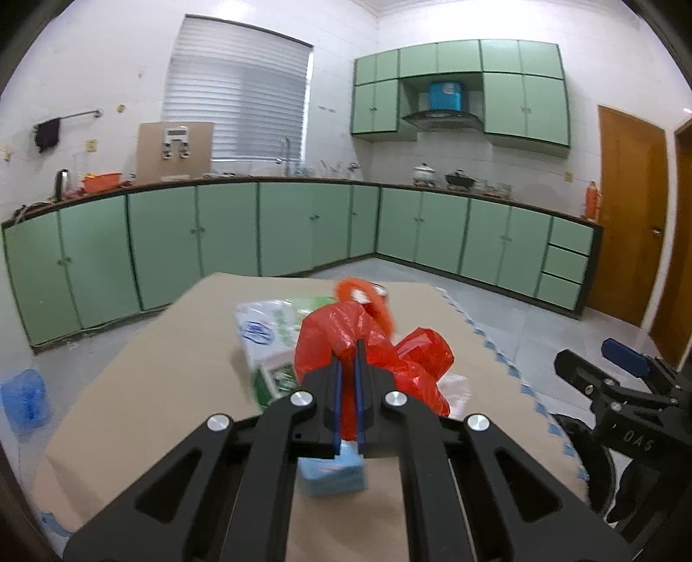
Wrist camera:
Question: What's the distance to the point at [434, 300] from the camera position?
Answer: 52.2 centimeters.

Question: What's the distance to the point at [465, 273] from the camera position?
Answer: 218.9 centimeters.

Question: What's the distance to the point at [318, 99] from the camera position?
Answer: 228.5 centimeters.

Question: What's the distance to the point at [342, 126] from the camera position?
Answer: 263.8 centimeters.

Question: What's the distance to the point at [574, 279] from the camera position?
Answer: 152.3 centimeters.

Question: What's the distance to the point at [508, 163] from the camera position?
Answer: 209.8 centimeters.

